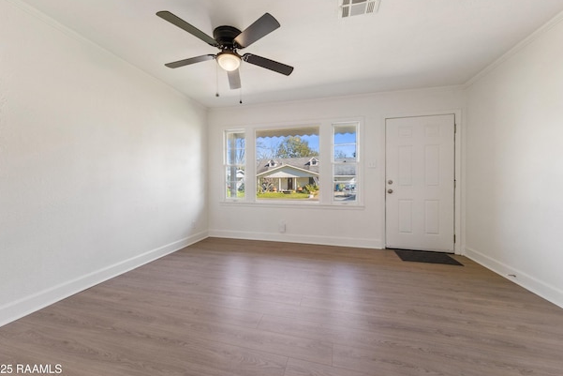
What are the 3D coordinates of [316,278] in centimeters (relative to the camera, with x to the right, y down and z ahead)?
(40, 105, 255)

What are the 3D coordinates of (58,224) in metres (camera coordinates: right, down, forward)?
(-2.13, 0.35, 2.06)

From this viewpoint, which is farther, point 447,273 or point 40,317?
point 447,273

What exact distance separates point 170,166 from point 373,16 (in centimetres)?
323

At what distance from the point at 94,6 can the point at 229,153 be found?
2.86 metres

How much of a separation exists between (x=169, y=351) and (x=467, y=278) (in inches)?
123

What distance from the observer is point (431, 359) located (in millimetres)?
1391

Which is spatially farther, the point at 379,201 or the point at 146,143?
the point at 379,201

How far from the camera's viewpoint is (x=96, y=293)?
7.19 ft

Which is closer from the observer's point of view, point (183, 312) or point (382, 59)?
point (183, 312)

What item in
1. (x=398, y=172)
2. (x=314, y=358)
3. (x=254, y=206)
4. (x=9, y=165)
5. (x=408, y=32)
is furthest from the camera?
(x=254, y=206)

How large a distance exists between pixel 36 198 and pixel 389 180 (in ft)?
14.3

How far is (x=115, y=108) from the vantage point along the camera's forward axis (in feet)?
8.48

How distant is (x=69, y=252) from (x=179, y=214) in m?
1.60

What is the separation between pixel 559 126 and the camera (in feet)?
6.67

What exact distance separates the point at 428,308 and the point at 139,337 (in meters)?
2.34

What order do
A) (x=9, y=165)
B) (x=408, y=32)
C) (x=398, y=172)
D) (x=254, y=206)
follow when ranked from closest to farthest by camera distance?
(x=9, y=165) < (x=408, y=32) < (x=398, y=172) < (x=254, y=206)

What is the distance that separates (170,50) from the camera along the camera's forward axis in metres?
2.42

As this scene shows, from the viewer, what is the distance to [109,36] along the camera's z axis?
2.21 metres

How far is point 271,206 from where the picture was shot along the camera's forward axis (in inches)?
166

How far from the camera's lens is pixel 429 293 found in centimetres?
223

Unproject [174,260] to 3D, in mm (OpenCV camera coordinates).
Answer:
(-1535, 1033, 3134)

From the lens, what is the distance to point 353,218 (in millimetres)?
3841
